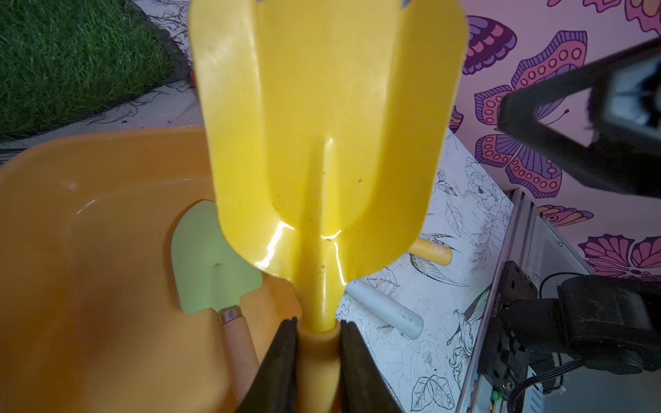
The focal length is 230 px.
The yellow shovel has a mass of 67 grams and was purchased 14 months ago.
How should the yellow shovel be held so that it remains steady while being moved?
It should be gripped firmly by its handle, with the blade kept clear of surrounding objects.
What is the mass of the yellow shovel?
The yellow shovel has a mass of 67 grams.
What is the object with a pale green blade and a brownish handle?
It is a small hand trowel.
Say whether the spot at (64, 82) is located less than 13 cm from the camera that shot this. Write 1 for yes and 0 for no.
0
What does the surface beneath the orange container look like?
It is a white surface decorated with dark drawings of leaves and plants.
